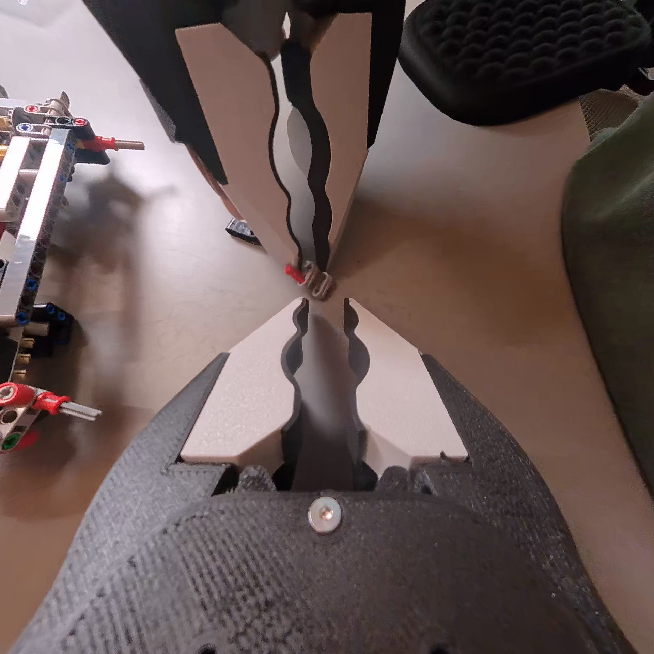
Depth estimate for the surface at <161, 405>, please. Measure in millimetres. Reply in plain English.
The surface at <161, 405> sits about 145 millimeters away.
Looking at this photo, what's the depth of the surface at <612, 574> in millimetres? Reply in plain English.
Close to 121 millimeters.
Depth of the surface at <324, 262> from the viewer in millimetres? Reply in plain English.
154 millimeters, roughly.
